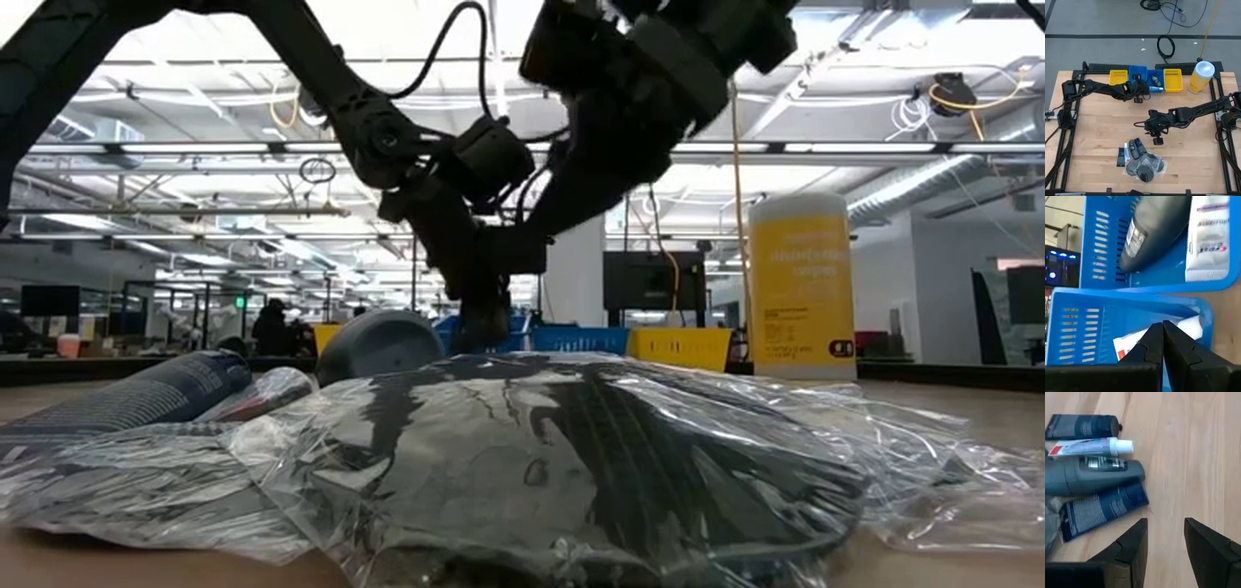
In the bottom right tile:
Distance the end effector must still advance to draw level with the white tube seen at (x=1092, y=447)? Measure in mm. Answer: 128
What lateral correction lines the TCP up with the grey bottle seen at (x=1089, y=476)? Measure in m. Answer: 0.071 to the left
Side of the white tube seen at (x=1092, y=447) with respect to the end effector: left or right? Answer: left
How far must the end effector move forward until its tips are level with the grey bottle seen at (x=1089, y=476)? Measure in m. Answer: 0.082
